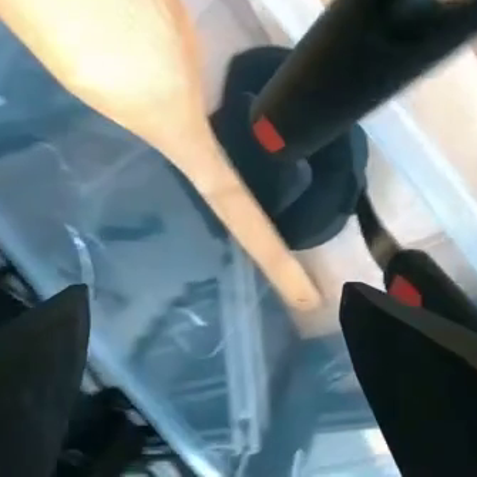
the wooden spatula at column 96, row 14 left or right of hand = left
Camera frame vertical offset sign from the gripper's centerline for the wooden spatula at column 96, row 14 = up
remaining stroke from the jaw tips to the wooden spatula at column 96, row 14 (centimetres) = 9.0
